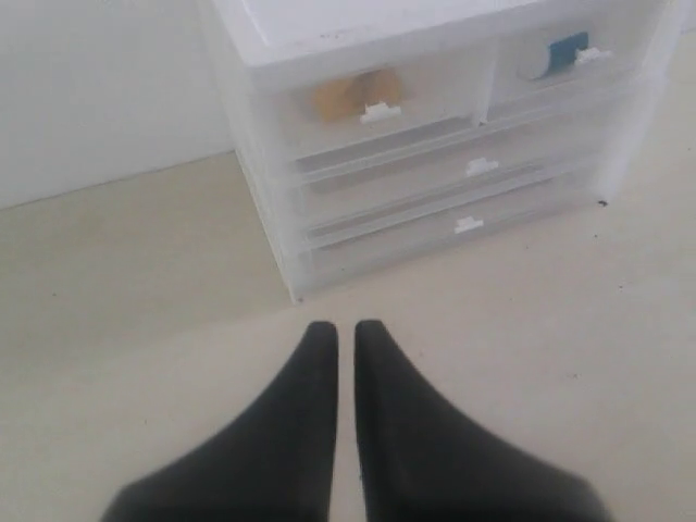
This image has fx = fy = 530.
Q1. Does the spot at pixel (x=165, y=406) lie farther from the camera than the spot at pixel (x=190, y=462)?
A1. yes

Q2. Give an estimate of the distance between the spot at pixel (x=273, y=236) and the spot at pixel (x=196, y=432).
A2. approximately 169mm

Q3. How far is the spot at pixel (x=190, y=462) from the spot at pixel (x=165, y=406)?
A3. approximately 397mm

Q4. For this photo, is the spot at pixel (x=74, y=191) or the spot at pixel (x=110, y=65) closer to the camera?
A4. the spot at pixel (x=110, y=65)

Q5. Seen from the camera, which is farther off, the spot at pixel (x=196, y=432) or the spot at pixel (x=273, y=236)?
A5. the spot at pixel (x=273, y=236)

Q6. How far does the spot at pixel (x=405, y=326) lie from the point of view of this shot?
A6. approximately 471mm

